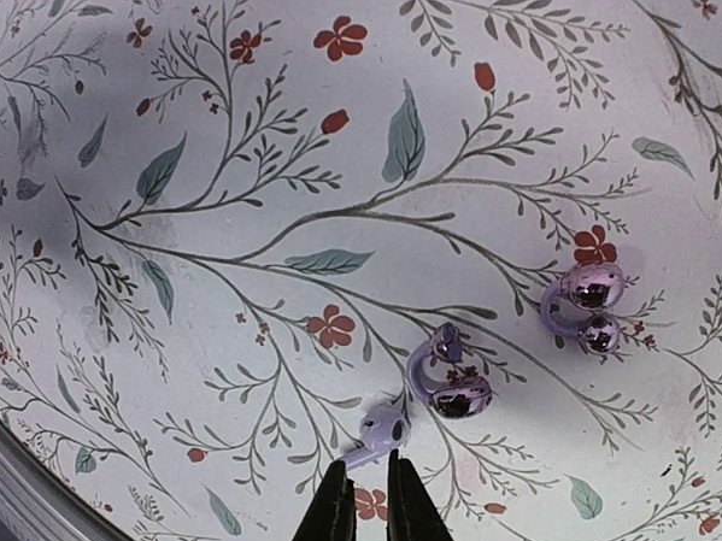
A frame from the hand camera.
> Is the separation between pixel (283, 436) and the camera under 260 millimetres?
Yes
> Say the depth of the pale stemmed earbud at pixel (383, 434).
131 millimetres
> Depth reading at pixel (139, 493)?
175 millimetres
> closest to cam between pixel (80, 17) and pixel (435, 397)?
Pixel (435, 397)
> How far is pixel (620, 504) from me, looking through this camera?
119 millimetres
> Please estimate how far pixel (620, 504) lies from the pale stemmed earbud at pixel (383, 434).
100 millimetres
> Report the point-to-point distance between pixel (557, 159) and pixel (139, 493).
242 millimetres
